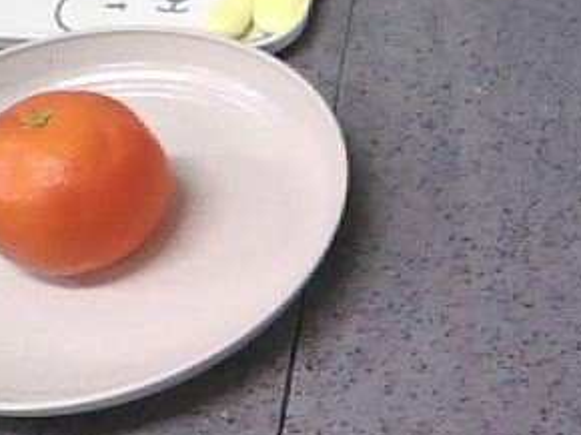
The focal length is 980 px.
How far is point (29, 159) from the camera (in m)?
0.353
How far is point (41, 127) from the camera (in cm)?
36.1
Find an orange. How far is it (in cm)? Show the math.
Pixel: (69, 185)
Endpoints: (13, 104), (117, 259)
Size in the image = sqrt((117 - 13)**2 + (259 - 104)**2) = 187 px
Actual size ~ 7.1 cm
Depth = focal length * actual size / size in the image = 980 * 7.1 / 187 = 37.2 cm
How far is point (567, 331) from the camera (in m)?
0.356
